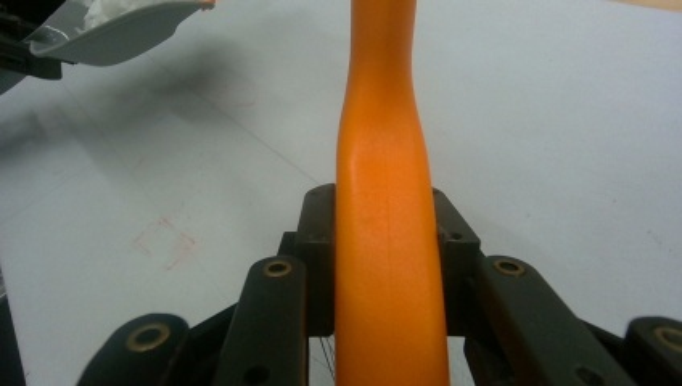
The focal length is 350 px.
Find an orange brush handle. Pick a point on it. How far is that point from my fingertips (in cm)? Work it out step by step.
Where the fingertips would meet: at (368, 213), depth ≈ 11.2 cm
Orange brush handle: at (391, 344), depth ≈ 6.8 cm
Forward = object depth − fingertip depth = 6.8 − 11.2 = -4.4 cm
Right of the fingertips ≈ 0.1 cm
Down from the fingertips ≈ 2.3 cm
Total distance = √(forward² + right² + down²) = √((-4.4)² + 0.1² + 2.3²) = 5.0 cm
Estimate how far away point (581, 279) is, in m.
0.17
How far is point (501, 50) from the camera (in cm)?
29.3
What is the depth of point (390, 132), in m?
0.09
